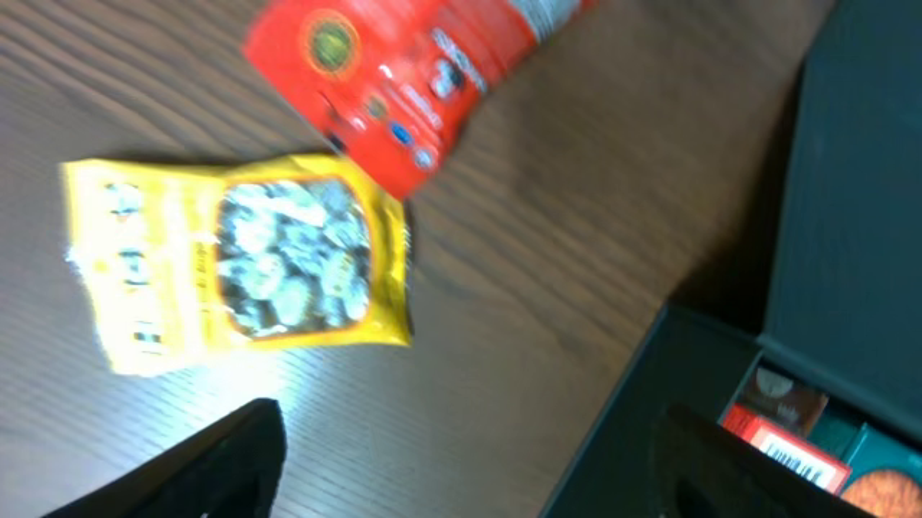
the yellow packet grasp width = 93mm
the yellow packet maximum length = 170mm
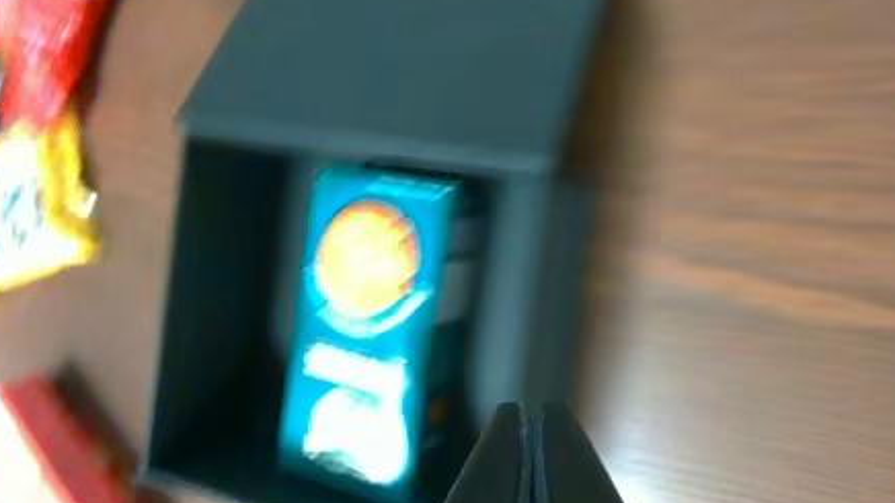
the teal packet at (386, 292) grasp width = 86mm
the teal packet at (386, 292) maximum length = 165mm
